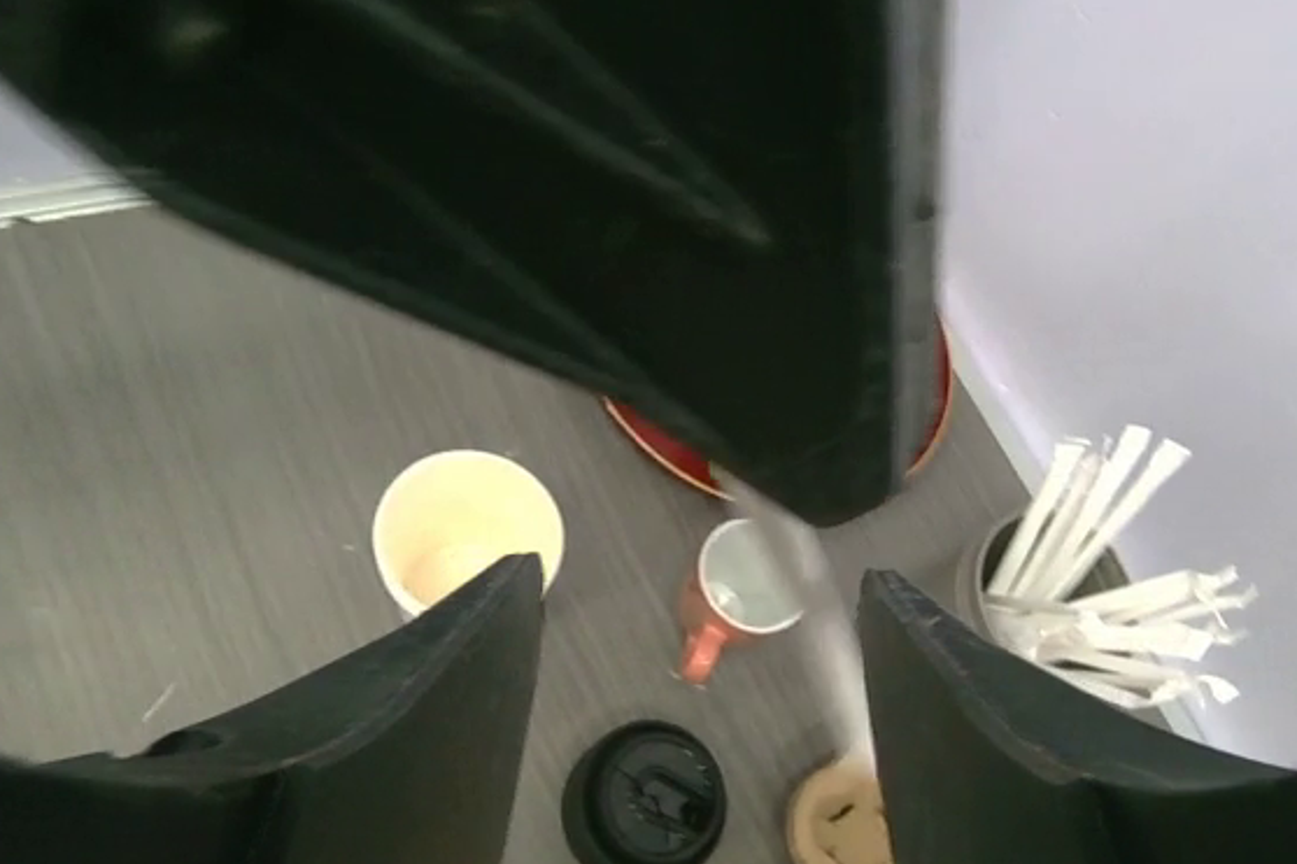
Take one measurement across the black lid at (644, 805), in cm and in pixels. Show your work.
Actual size ≈ 9.0 cm
Edges: (562, 805), (725, 805)
Apparent size = 725 - 562 = 163 px
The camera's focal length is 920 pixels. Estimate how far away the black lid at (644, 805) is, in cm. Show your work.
Distance = focal length × actual size / apparent size = 920 × 9.0 / 163 = 50.8 cm
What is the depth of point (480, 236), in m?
0.07
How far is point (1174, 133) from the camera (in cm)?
58.0
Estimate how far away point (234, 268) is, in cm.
59.2
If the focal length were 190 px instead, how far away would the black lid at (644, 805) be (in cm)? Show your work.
Distance = focal length × actual size / apparent size = 190 × 9.0 / 163 = 10.5 cm
